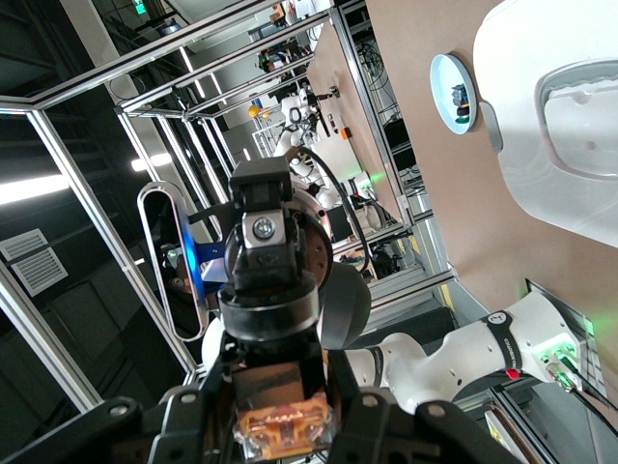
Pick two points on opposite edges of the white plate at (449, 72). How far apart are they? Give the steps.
Physical span ≈ 17.4 cm
Edge pixels: (444, 54), (463, 133)
Apparent span = √((463 − 444)² + (133 − 54)²) = 81 px
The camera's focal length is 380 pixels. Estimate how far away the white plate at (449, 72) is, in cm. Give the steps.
Depth = focal length × physical span ÷ apparent span = 380 × 17.4 ÷ 81 = 81.6 cm
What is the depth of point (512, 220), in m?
0.832
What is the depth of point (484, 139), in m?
0.810
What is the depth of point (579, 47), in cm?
28.4
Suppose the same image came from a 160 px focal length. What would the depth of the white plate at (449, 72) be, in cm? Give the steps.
Depth = focal length × physical span ÷ apparent span = 160 × 17.4 ÷ 81 = 34.4 cm
